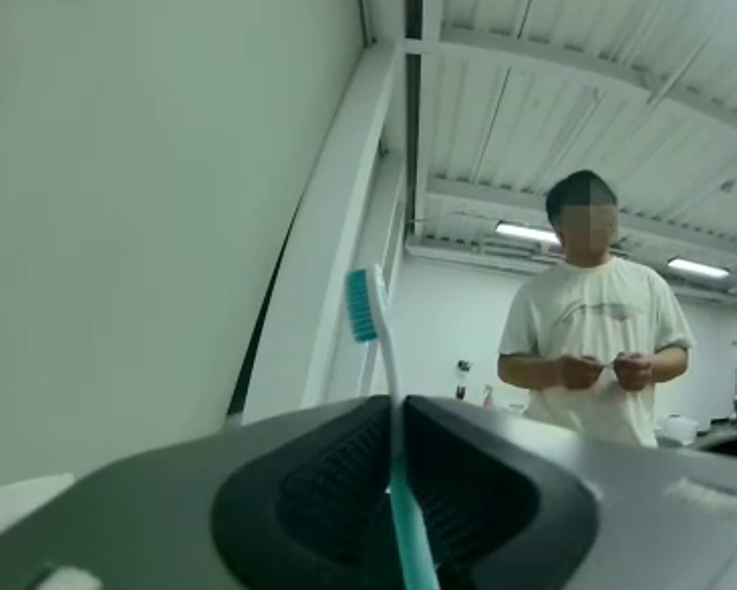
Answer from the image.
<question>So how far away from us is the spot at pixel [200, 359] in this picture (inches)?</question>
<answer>The depth is 30.0 in.</answer>
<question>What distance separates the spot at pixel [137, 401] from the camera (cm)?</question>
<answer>Approximately 55.0 cm.</answer>
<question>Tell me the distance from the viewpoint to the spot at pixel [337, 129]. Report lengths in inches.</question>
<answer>Somewhere near 46.9 in.</answer>
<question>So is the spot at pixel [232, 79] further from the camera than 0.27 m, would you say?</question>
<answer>Yes</answer>
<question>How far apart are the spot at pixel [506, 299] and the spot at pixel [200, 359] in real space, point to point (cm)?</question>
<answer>They're about 407.7 cm apart.</answer>
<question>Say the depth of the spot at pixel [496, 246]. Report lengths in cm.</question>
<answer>The camera is 397.8 cm from the spot at pixel [496, 246].</answer>
